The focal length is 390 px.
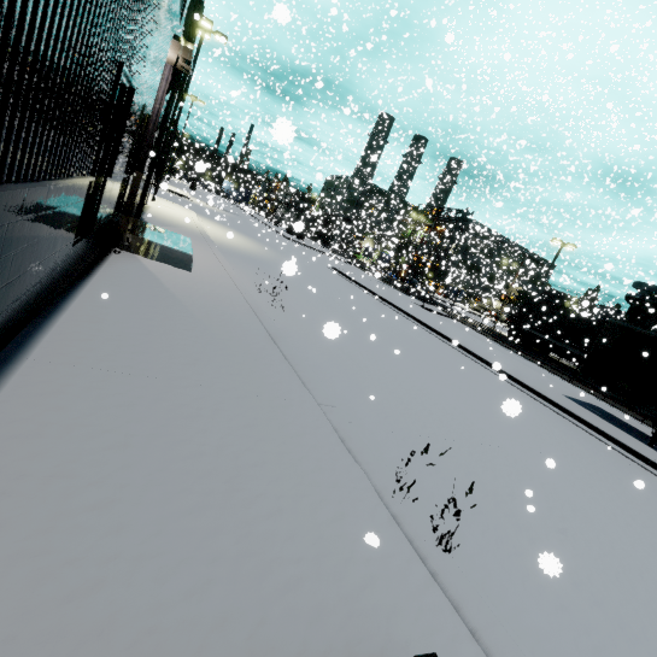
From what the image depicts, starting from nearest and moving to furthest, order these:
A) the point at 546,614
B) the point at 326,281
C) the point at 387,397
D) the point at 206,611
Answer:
1. the point at 206,611
2. the point at 546,614
3. the point at 387,397
4. the point at 326,281

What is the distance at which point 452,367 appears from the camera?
45.4 feet

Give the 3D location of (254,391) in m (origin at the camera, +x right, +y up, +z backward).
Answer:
(-0.99, -0.85, -5.25)

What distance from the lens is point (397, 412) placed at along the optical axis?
7.41 meters

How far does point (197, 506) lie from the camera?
9.86ft

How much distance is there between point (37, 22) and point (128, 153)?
248 inches

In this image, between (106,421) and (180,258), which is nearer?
(106,421)

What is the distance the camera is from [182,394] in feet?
14.5

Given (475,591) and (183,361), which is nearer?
(475,591)

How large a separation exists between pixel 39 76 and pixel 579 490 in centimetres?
971

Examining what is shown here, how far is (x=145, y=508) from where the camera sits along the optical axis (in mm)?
2821

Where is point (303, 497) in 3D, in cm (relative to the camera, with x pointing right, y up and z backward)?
(-23, -157, -361)

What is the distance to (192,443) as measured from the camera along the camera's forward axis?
369 centimetres

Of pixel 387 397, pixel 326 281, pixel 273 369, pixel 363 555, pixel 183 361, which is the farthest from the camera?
pixel 326 281

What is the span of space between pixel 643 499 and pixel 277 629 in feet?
31.7

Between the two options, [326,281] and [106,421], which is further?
[326,281]

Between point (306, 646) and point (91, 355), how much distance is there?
370cm

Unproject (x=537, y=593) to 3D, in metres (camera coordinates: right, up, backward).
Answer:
(2.22, -2.81, -4.10)

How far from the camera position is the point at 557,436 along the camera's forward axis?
10580 millimetres

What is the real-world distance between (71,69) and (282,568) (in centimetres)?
443

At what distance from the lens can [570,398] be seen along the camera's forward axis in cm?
1644

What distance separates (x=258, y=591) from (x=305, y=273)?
2048 cm

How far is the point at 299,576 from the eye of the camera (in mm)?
2795
